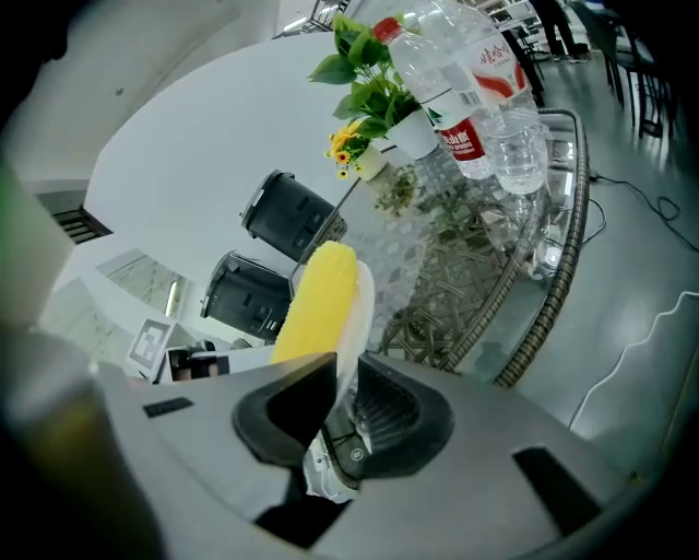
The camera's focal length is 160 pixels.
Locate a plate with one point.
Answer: (x=358, y=316)
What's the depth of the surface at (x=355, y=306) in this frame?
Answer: 0.130 m.
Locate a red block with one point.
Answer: Can't see any red block.
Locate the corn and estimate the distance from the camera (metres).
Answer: (x=318, y=295), 0.133 m
